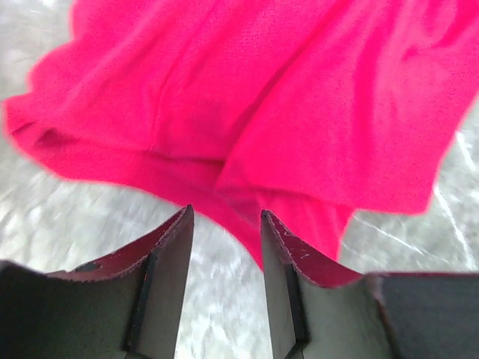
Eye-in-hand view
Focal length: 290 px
How far is the pink fabric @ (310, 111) from the end effector fingertips?
A: 8.4 cm
B: 5.4 cm
A
